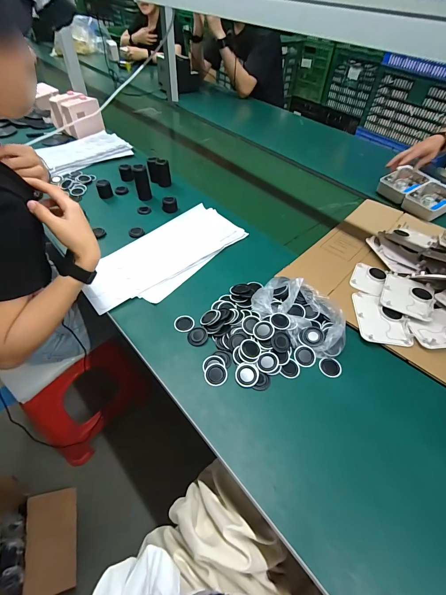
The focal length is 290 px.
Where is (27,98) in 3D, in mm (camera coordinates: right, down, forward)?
(-323, -327, 476)

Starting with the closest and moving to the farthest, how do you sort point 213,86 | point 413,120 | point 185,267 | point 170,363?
point 170,363 < point 185,267 < point 213,86 < point 413,120

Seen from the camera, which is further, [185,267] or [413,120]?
[413,120]

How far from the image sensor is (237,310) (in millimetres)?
572

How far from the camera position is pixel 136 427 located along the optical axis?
3.662 feet

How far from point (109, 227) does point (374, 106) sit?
95.01 inches

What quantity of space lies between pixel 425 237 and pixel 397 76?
1.976 meters

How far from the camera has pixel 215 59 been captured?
1717 millimetres

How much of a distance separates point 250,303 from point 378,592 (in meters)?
0.447

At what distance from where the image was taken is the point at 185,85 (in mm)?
1574

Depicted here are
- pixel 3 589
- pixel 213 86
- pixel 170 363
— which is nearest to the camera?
pixel 170 363

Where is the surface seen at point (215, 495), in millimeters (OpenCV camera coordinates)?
(-13, 331, 483)

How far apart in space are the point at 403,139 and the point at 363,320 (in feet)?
7.393

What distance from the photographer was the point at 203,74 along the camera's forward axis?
172.1 cm

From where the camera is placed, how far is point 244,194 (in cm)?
91.0

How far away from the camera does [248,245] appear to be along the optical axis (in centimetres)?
73.7

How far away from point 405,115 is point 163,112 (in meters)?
1.737

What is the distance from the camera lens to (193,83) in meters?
1.580

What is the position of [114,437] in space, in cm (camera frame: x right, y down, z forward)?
(-40.4, 52.2, 108.0)

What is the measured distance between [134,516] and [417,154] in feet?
4.940

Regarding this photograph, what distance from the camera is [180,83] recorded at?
1.536 metres

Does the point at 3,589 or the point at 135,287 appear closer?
the point at 135,287

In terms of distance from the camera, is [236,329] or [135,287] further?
[135,287]
